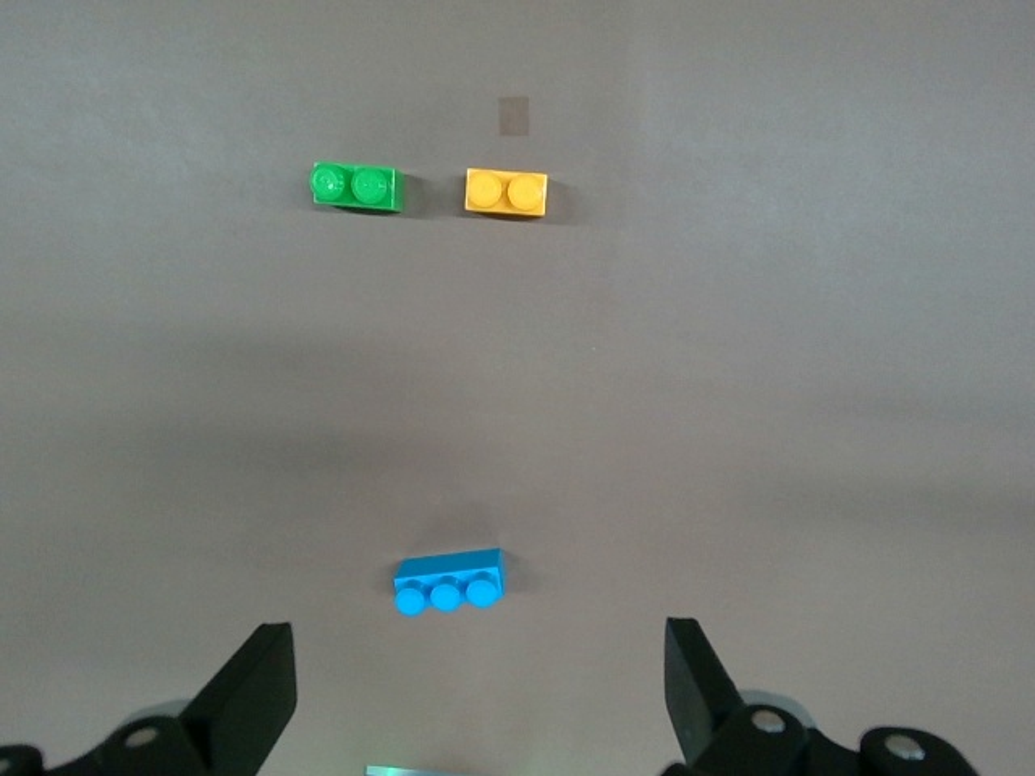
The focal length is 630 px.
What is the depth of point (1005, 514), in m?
0.571
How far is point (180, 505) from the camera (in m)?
0.583
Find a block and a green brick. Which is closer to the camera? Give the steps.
Block: pixel (455, 581), depth: about 54.9 cm
Green brick: pixel (340, 185), depth: about 46.6 cm
Compare the depths: 46.6 < 54.9
Answer: green brick
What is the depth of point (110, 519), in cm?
58.7
